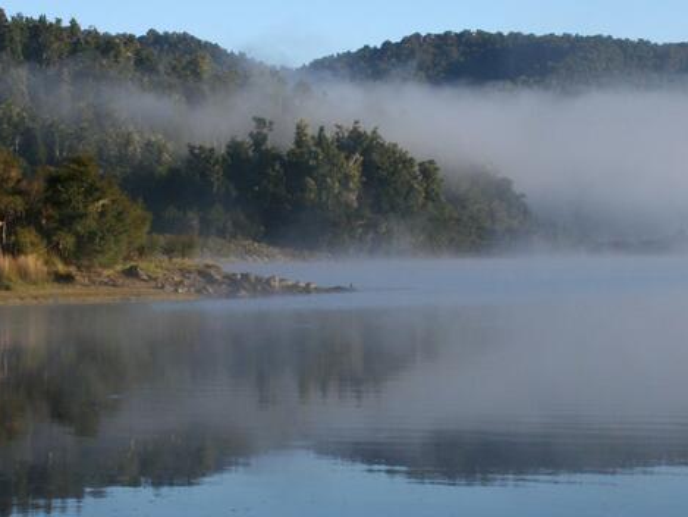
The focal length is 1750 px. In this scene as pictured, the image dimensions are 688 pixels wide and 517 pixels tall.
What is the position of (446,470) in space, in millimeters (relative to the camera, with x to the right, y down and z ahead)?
(569, 1180, 9799)

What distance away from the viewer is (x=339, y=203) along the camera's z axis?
6922 cm

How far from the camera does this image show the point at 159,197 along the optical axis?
235 ft

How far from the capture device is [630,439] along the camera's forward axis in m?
11.1

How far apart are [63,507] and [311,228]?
60.7 m

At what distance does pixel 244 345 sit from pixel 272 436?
7.49 m

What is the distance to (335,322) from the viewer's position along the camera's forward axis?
23069mm

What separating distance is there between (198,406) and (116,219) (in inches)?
757

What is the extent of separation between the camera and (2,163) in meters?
33.6

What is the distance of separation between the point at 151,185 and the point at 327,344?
54.0 metres

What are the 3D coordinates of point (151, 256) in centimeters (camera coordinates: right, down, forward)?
(-399, -5, 3617)

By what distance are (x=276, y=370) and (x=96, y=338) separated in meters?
4.32

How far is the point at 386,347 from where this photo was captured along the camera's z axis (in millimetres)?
18365

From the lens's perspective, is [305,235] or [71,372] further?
[305,235]

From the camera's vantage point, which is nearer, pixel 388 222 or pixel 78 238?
pixel 78 238

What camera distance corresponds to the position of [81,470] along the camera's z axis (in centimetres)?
965

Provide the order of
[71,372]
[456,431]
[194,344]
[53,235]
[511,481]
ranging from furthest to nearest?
[53,235]
[194,344]
[71,372]
[456,431]
[511,481]

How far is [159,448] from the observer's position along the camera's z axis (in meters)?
10.5

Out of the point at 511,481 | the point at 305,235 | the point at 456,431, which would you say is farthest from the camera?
the point at 305,235

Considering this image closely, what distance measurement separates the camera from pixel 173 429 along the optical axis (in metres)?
11.4

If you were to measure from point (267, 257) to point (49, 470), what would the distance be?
2118 inches

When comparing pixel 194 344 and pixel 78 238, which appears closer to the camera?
pixel 194 344

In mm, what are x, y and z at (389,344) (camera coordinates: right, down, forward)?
(484, 919, 18807)
